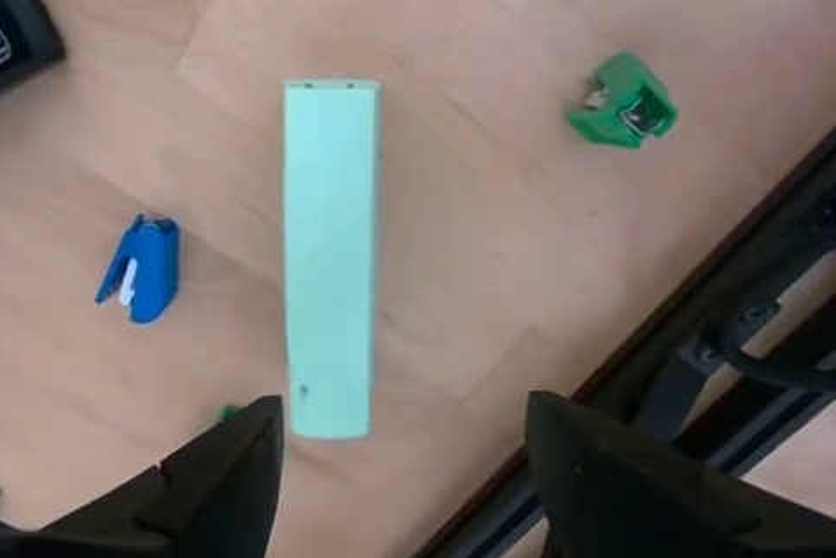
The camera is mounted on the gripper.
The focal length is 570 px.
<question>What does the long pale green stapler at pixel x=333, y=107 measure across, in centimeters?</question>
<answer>The long pale green stapler at pixel x=333, y=107: about 2.7cm.</answer>
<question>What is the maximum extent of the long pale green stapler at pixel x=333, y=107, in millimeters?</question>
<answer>It comes to about 112mm.</answer>
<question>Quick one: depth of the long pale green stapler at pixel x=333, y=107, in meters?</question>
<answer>The camera is 0.163m from the long pale green stapler at pixel x=333, y=107.</answer>
